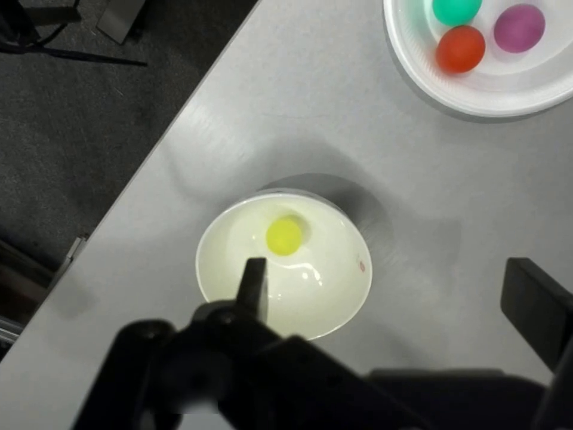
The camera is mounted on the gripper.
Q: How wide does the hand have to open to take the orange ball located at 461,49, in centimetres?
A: Something like 4.0 centimetres.
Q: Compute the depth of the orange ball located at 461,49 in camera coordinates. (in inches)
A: The camera is 14.7 inches from the orange ball located at 461,49.
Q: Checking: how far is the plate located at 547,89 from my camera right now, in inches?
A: The camera is 15.7 inches from the plate located at 547,89.
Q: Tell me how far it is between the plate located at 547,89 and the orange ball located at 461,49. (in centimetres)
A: 9.4 centimetres
